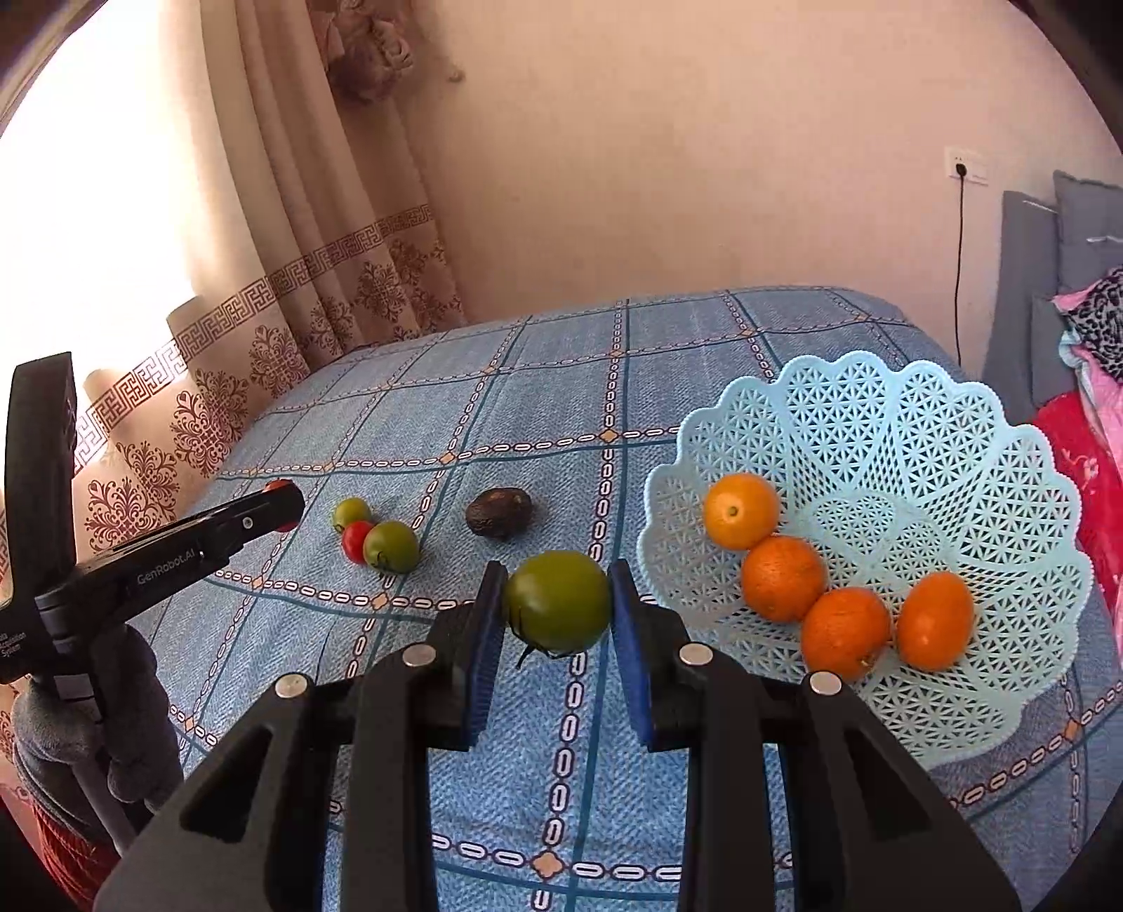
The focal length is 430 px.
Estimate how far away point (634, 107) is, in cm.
76.5
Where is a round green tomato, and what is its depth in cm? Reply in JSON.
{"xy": [555, 600], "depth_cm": 10.8}
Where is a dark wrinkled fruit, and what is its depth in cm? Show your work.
Pixel: (500, 514)
Edges: (465, 513), (532, 513)
Size in the image = 532 - 465 = 67 px
True size ≈ 3.9 cm
Depth = focal length · true size / size in the image = 430 · 3.9 / 67 = 25.0 cm
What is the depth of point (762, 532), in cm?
16.6
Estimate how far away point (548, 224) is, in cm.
101.1
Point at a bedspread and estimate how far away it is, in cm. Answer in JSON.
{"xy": [555, 815], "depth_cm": 13.2}
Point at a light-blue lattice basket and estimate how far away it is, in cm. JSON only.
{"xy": [906, 476], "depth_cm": 18.6}
